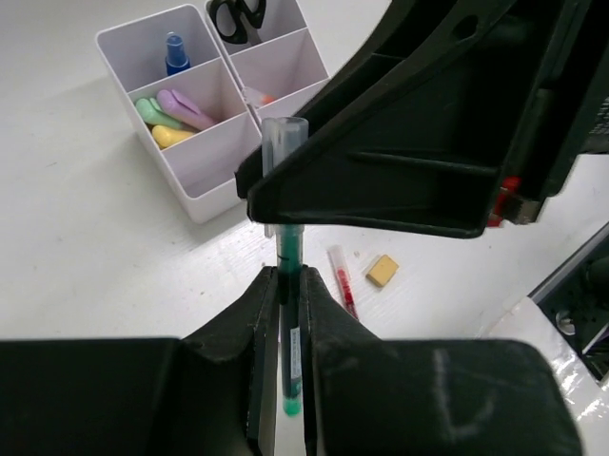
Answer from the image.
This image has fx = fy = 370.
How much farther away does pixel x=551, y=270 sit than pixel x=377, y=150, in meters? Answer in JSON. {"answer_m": 0.359}
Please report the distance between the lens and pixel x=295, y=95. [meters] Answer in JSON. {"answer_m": 0.381}
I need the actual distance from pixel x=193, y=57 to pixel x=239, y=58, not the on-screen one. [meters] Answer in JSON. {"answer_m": 0.047}
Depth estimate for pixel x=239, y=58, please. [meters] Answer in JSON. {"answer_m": 0.357}
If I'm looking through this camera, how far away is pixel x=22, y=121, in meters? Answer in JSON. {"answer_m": 0.406}
